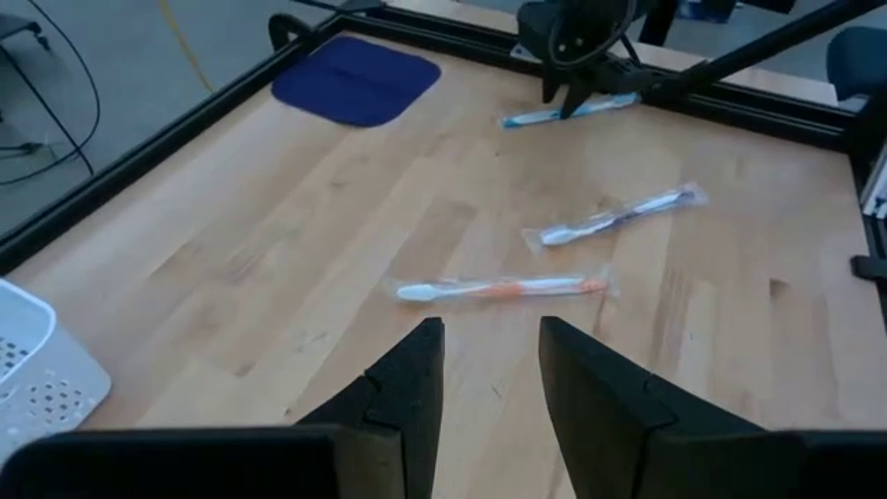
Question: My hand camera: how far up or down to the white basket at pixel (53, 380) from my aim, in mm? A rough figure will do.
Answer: down 112

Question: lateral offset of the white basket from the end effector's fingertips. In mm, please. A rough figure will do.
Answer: left 255

